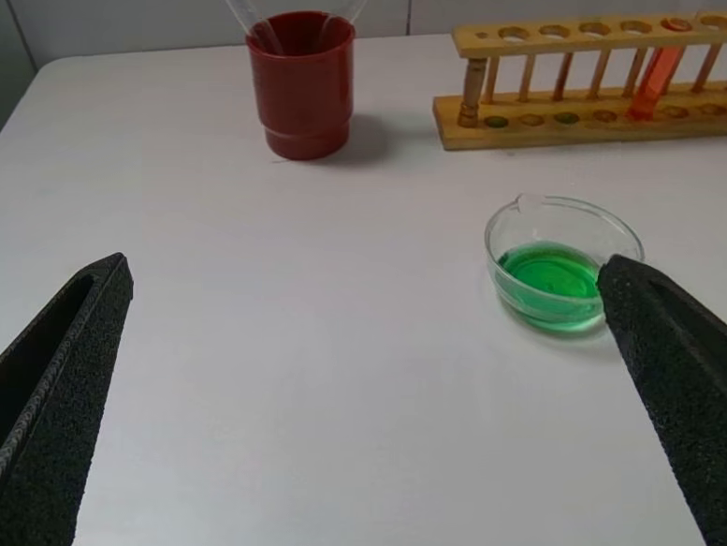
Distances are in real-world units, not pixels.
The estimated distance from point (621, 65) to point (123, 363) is 52.2 cm.
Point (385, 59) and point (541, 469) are 43.7 cm apart.
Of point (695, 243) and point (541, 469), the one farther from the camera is point (695, 243).
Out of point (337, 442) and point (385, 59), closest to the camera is point (337, 442).
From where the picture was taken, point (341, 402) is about 32.9 cm away.
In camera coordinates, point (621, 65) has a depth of 59.4 cm.
